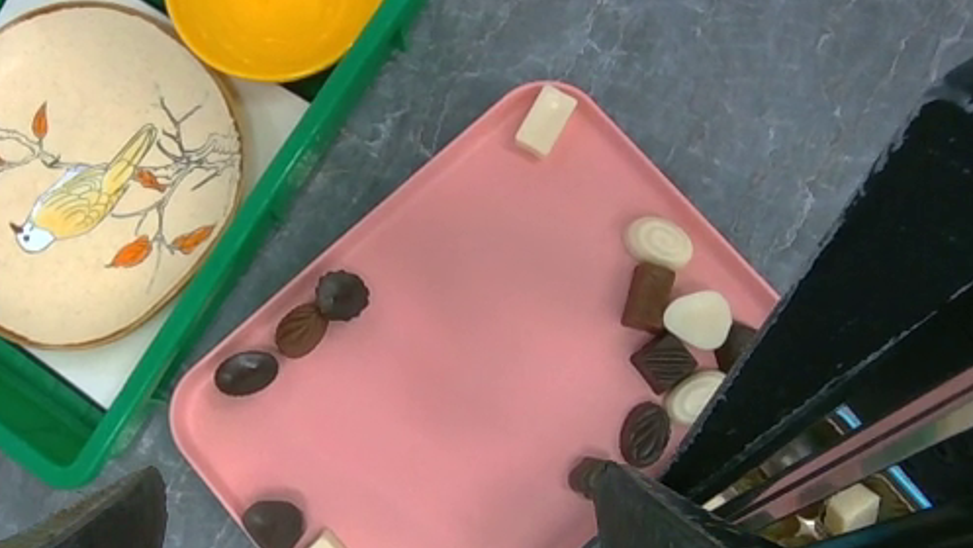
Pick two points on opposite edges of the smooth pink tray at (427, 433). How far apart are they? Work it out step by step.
Real span ≈ 28.3 cm
Opposite edges: (305, 532), (684, 198)
Span in the image = √((684 − 305)² + (532 − 198)²) = 505 px
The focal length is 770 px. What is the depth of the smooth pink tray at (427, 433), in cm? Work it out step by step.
Distance = focal length × real span / span in the image = 770 × 28.3 / 505 = 43.2 cm
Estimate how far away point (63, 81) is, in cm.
44.9
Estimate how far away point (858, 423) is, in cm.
12.5
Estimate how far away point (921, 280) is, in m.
0.10
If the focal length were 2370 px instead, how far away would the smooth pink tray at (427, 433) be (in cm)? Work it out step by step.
Distance = focal length × real span / span in the image = 2370 × 28.3 / 505 = 132.8 cm
